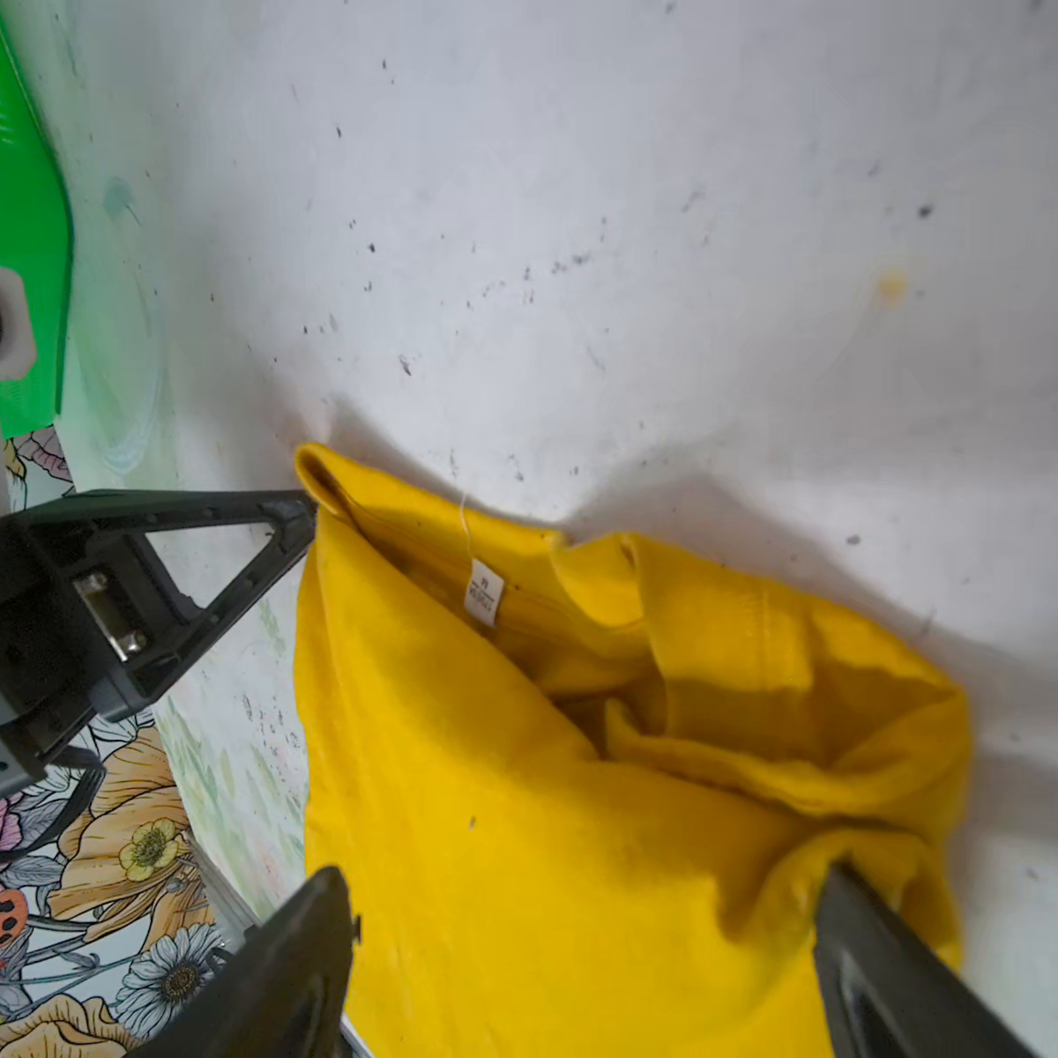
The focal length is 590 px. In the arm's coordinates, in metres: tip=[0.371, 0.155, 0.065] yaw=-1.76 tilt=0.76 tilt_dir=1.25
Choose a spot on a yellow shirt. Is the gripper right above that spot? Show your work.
Yellow shirt: pixel (594, 780)
Going straight down, the gripper lands at: (640, 834)
Error right in the picture ≈ -0.014 m
Error up in the picture ≈ 0.000 m
Picture right, in the arm's axes = (cos(yaw), sin(yaw)) = (cos(-1.76), sin(-1.76)) = (-0.188, -0.982)
Picture up, in the arm's axes = (-sin(yaw), cos(yaw)) = (0.982, -0.188)
Move = error right · picture right + error up · picture up = -0.014 · (-0.188, -0.982) + 0.000 · (0.982, -0.188) = (0.003, 0.014) m
Target = tip + move = (0.371, 0.155) + (0.003, 0.014) = (0.374, 0.169) m
Length of the move = √(0.003² + 0.014²) = 0.014 m
Lined up (within 0.02 m)? 0.014 < 0.02, so yes
